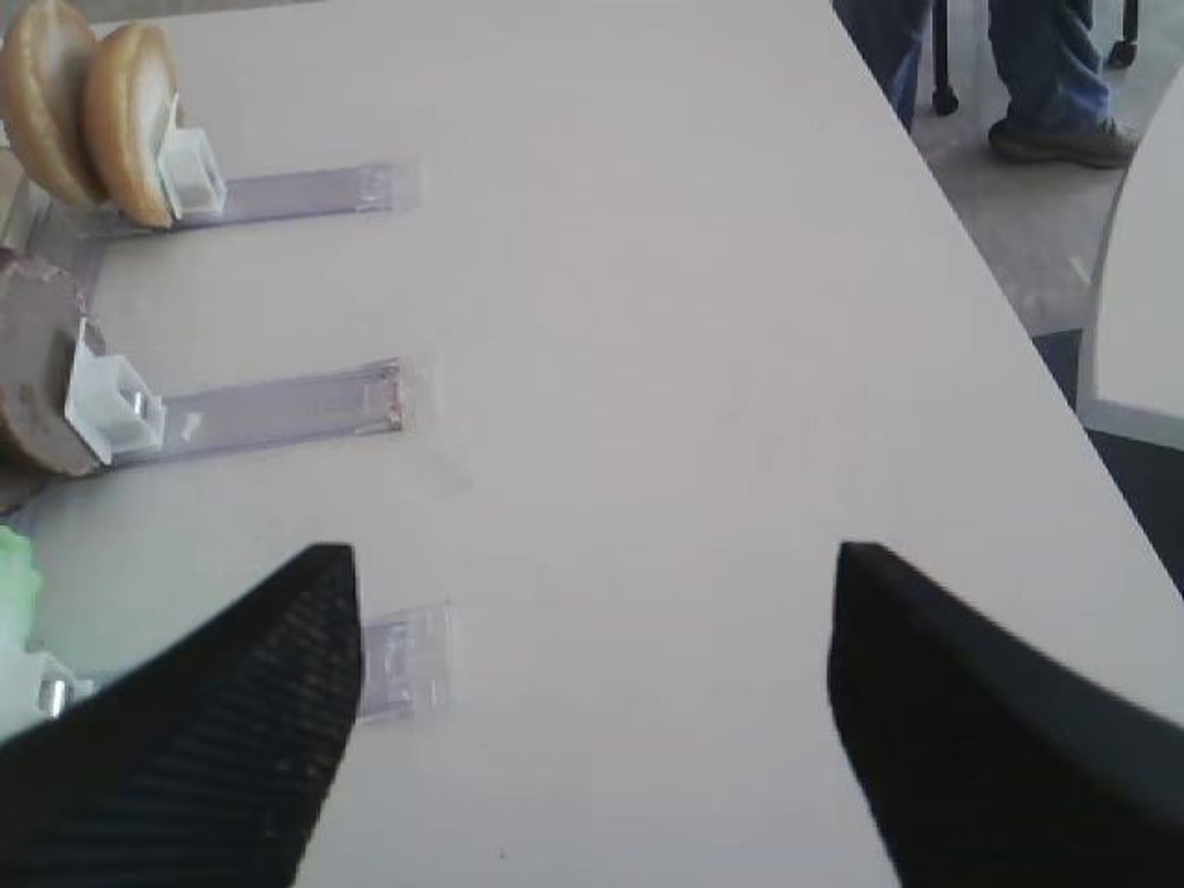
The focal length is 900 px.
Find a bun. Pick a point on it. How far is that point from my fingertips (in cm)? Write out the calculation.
Where the fingertips would meet: pixel (594, 600), depth ≈ 12.2 cm
Bun: pixel (134, 74), depth ≈ 41.5 cm
Ahead = object depth - fingertip depth = 41.5 - 12.2 = 29.3 cm
Right of the fingertips ≈ -21.1 cm
Down from the fingertips ≈ -18.0 cm
Total distance = √(ahead² + right² + down²) = √(29.3² + (-21.1)² + (-18.0)²) = 40.3 cm
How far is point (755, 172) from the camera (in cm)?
50.1
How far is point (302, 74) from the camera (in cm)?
56.5
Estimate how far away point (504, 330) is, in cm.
43.2
